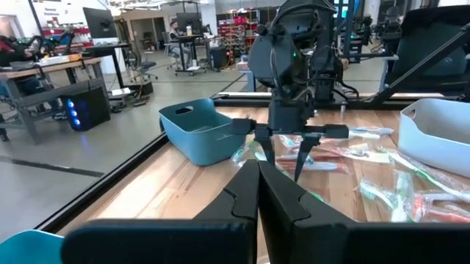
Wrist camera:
> Sideways adjustment for the teal bin at x=188, y=136?
[A] 101 mm to the right
[B] 101 mm to the left
[B]
> how much further forward from fingertips to the teal bin at x=188, y=136
[A] 317 mm
[B] 579 mm
[A]
